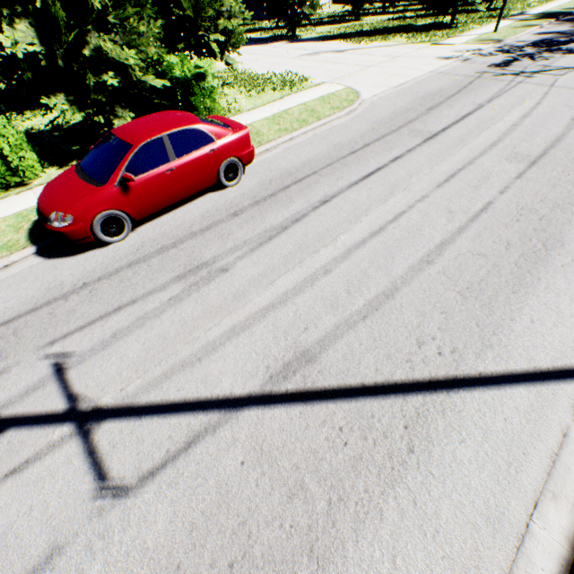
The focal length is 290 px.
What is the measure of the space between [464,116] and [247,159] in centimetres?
753

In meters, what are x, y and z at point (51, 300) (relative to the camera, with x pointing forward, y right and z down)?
(5.07, -4.16, 0.25)

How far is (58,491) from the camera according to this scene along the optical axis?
3088 mm

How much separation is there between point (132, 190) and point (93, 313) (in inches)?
101

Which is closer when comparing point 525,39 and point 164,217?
point 164,217

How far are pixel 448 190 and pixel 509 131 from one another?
4150mm

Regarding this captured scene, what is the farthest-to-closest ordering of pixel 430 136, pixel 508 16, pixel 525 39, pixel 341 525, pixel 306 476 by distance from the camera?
1. pixel 508 16
2. pixel 525 39
3. pixel 430 136
4. pixel 306 476
5. pixel 341 525

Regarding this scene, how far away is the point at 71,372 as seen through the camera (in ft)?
13.3

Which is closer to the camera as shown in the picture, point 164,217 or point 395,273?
point 395,273

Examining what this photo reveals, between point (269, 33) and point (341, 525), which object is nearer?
point (341, 525)

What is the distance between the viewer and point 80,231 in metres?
5.54

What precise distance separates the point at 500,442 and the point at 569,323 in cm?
222

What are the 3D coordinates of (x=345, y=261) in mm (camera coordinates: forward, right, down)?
(5184, 1061, -462)

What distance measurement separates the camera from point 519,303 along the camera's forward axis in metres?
4.30

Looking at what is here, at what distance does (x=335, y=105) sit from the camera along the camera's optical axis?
35.8 feet

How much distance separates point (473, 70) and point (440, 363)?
1577 cm

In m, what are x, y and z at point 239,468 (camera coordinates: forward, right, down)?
(3.11, -0.51, 1.97)

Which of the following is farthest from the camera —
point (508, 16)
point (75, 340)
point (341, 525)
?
point (508, 16)

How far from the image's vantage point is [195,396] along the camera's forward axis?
368 centimetres

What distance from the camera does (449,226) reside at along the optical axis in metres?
5.64

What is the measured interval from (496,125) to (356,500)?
35.5ft

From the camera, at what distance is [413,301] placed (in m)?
4.46

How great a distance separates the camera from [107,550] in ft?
8.95
